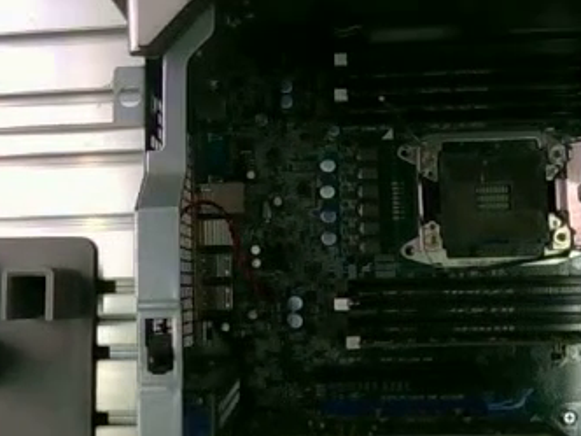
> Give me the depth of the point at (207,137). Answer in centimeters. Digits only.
38.3
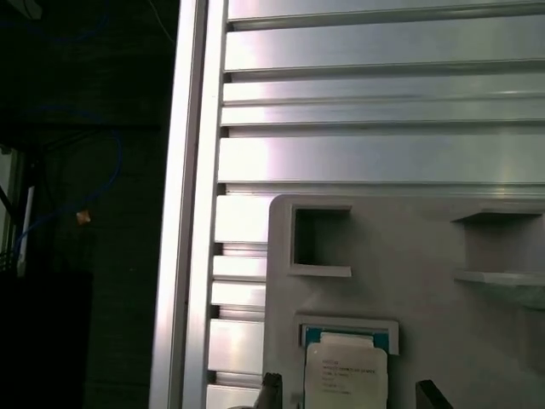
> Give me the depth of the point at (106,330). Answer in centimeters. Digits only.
106.3
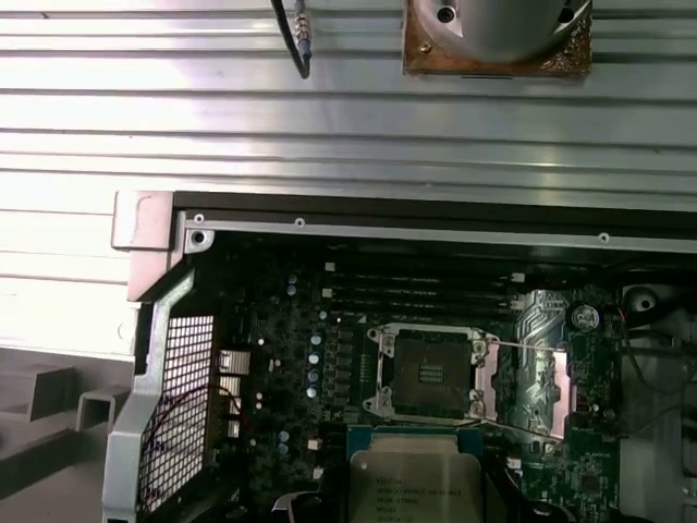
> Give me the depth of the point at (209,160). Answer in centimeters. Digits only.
37.4
